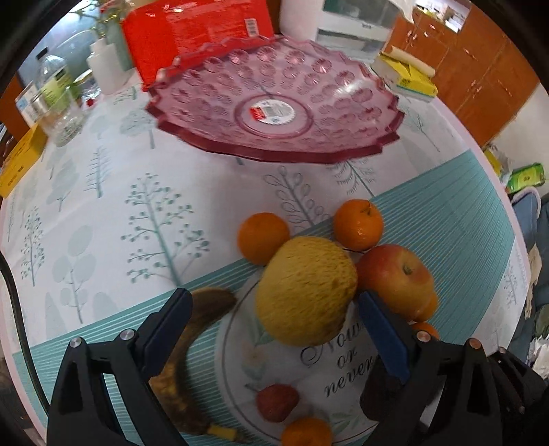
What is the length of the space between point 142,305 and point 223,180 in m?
0.14

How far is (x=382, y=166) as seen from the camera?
0.738 ft

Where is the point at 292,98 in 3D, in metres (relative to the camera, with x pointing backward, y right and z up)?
(-0.251, 0.026, 0.186)

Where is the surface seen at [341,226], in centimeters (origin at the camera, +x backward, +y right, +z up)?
(-16.5, 5.5, 0.5)

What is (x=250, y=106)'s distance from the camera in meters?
0.24

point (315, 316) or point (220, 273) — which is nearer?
point (315, 316)

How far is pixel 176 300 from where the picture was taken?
0.09m

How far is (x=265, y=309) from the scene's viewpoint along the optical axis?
0.379ft

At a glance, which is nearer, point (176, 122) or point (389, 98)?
point (176, 122)

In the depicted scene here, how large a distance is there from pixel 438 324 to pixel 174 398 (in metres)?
0.27

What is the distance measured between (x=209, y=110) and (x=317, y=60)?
18.2 centimetres

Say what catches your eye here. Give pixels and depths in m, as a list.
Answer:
- browned banana (171,387): 0.118 m
- speckled yellow pear (305,292): 0.105 m

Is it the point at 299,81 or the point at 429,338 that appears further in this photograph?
the point at 299,81

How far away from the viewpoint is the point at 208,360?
14.1 cm

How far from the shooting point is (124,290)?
0.498ft

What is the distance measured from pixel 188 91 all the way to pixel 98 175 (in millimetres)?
152

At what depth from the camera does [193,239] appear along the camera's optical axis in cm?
17.5

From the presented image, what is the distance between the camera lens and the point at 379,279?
0.13m
